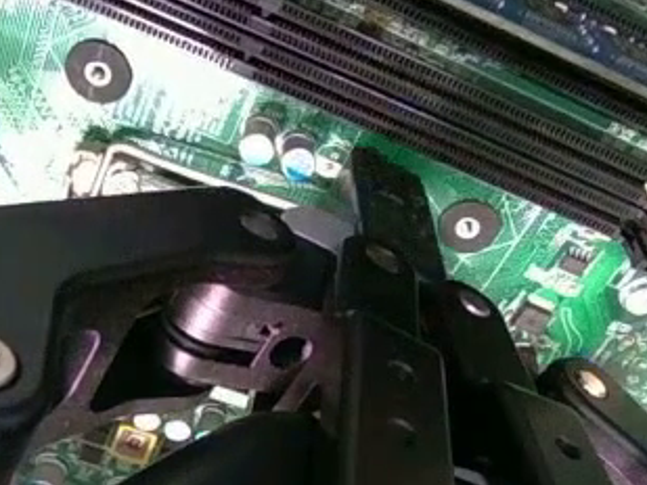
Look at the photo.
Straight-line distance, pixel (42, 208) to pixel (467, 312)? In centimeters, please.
about 6.2 cm
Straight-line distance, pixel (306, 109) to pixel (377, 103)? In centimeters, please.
about 1.4 cm
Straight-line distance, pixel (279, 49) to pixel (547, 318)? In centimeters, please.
about 7.9 cm
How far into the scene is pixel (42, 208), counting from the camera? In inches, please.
about 3.7 in
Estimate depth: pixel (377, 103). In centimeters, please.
about 14.4 cm
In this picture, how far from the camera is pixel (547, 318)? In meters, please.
about 0.171 m
